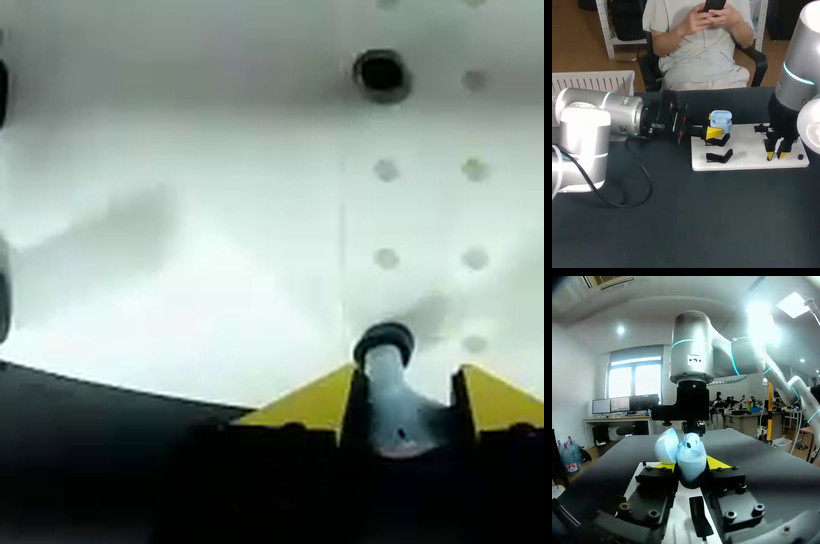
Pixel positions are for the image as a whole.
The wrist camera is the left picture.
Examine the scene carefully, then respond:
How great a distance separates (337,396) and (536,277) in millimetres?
54

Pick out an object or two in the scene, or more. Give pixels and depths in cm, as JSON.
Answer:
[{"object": "small pale earbud", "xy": [385, 357], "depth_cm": 11.2}]

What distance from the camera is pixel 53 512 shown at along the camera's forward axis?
185mm

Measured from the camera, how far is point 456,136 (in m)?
0.122

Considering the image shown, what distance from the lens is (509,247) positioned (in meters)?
0.122

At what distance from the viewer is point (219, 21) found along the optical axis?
0.136m

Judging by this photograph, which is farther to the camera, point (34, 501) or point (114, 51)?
point (34, 501)

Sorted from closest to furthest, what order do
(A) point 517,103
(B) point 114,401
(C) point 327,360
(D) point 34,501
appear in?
(A) point 517,103 → (C) point 327,360 → (B) point 114,401 → (D) point 34,501

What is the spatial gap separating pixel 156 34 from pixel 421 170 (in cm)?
7.7

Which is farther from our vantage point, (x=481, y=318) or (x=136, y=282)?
(x=136, y=282)

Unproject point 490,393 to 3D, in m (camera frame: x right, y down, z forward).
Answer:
(0.037, 0.023, 0.098)

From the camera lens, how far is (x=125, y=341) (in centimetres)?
15.8

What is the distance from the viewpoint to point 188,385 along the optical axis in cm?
15.3

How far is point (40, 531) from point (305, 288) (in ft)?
0.478

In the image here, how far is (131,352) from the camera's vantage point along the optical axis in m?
0.157

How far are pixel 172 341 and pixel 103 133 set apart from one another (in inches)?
2.24

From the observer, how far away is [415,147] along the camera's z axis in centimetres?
12.5

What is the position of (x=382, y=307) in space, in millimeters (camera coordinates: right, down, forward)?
(25, 8, 133)
